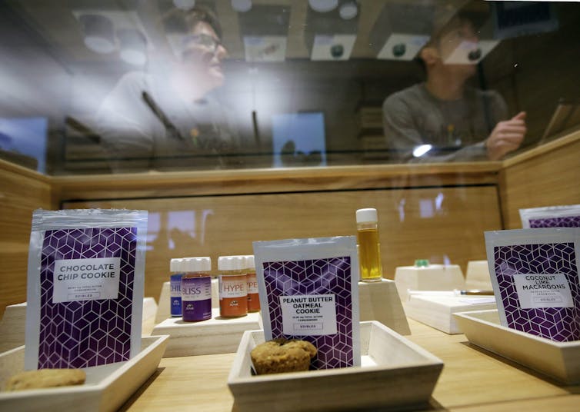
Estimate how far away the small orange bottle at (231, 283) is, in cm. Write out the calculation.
Edge pixels: (232, 255), (234, 318)
Actual span ≈ 13.7 cm
Span in the image = sqrt((234 - 232)^2 + (318 - 255)^2) = 63 px
Focal length ≈ 300 px
Distance from the camera = focal length * actual span / span in the image = 300 * 13.7 / 63 = 65.2 cm
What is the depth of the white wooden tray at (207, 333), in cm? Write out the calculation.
Edge pixels: (152, 334), (262, 326)
Actual span ≈ 22.0 cm
Span in the image = sqrt((262 - 152)^2 + (334 - 326)^2) = 110 px
Distance from the camera = focal length * actual span / span in the image = 300 * 22.0 / 110 = 60.0 cm
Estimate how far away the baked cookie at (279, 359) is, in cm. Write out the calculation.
Edge pixels: (250, 358), (317, 353)
Actual span ≈ 8.7 cm
Span in the image = sqrt((317 - 250)^2 + (358 - 353)^2) = 67 px
Distance from the camera = focal length * actual span / span in the image = 300 * 8.7 / 67 = 39.0 cm
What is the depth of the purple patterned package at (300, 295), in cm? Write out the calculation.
Edge pixels: (313, 238), (314, 370)
Actual span ≈ 20.5 cm
Span in the image = sqrt((314 - 313)^2 + (370 - 238)^2) = 132 px
Distance from the camera = focal length * actual span / span in the image = 300 * 20.5 / 132 = 46.6 cm
